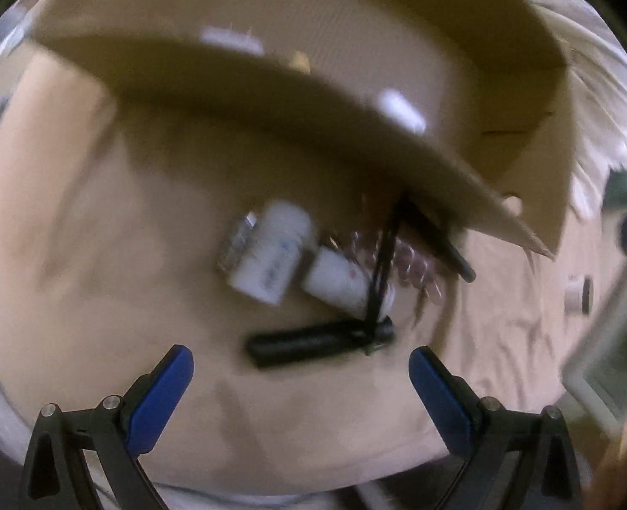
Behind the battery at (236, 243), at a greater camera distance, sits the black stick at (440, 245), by 48 millimetres.
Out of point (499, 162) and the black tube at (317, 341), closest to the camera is the black tube at (317, 341).
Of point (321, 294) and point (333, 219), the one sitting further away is point (333, 219).
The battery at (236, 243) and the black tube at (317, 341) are 66 millimetres apart.
